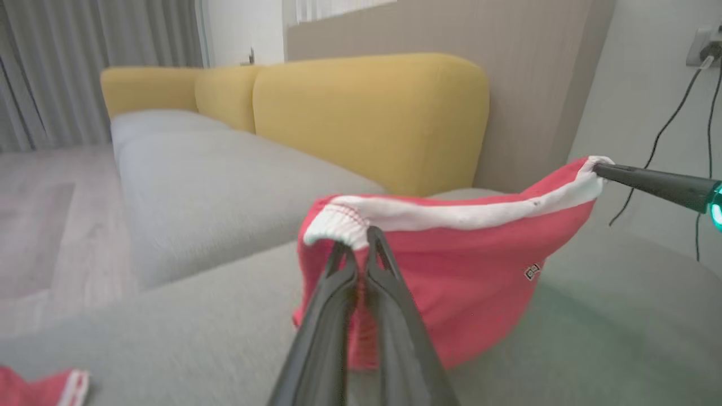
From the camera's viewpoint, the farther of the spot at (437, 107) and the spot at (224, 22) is the spot at (224, 22).
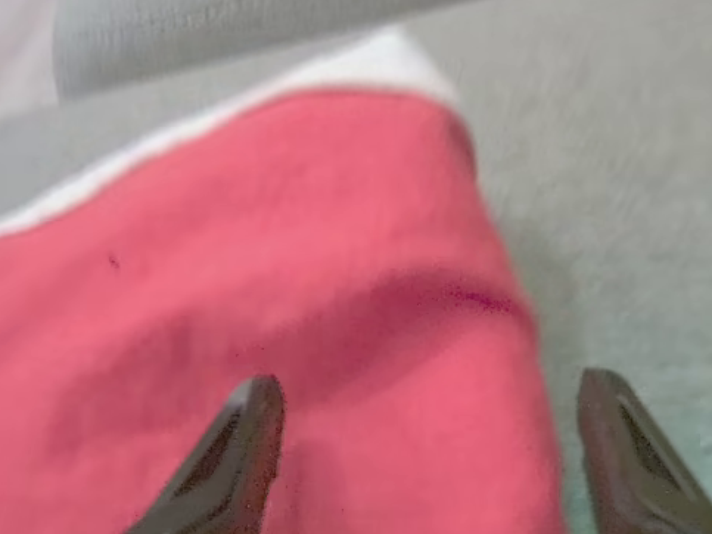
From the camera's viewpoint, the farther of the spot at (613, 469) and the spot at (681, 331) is the spot at (681, 331).
